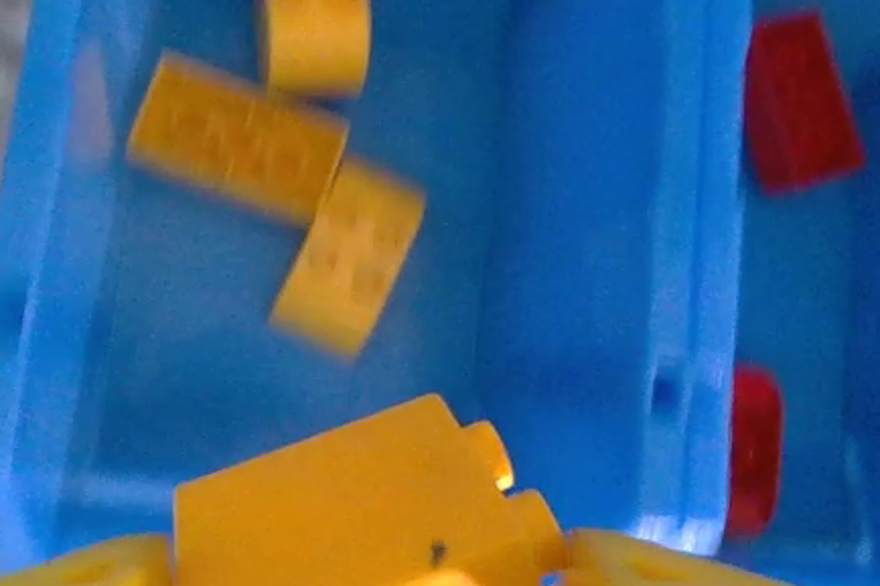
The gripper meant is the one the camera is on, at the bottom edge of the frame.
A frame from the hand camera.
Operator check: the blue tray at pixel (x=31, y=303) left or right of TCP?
left
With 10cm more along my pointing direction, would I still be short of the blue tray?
Nope
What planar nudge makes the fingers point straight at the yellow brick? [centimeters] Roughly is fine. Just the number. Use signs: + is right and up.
0, 1
